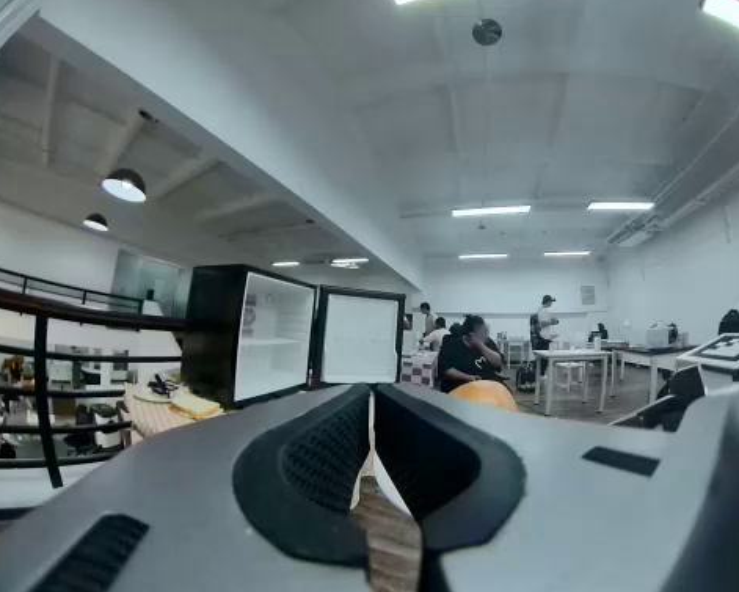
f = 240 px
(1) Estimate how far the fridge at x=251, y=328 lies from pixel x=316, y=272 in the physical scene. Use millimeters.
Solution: 5008
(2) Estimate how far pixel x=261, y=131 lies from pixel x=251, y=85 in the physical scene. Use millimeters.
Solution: 413
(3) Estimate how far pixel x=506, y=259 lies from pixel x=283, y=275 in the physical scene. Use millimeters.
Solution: 6257
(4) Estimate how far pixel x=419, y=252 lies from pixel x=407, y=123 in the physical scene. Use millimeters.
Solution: 3784
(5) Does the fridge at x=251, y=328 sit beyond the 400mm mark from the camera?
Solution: Yes
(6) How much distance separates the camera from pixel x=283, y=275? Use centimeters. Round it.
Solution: 90
